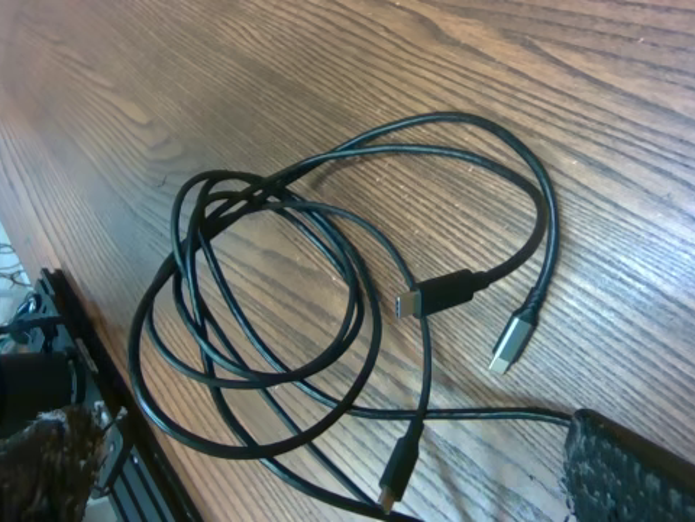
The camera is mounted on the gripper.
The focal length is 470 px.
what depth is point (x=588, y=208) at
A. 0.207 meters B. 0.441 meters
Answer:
A
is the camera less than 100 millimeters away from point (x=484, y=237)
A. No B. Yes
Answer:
A
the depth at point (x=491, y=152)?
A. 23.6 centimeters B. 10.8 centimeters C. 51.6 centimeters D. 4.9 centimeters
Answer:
A
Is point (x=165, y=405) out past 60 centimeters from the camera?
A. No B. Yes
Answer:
A
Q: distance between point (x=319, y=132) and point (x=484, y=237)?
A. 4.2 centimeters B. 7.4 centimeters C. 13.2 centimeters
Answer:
C
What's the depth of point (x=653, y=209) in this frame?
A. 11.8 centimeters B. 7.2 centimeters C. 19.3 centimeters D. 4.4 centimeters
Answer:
C
